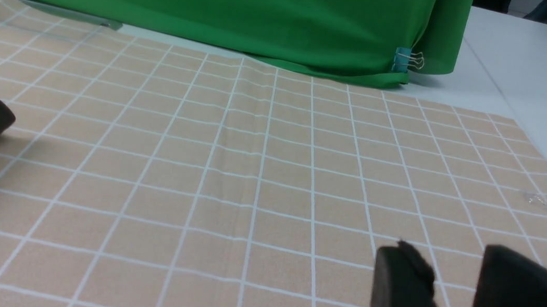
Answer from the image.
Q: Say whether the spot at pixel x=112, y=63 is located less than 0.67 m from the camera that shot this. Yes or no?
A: Yes.
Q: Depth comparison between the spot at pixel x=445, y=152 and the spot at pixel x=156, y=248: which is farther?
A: The spot at pixel x=445, y=152.
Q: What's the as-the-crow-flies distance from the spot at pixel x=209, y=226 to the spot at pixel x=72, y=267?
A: 0.091 m.
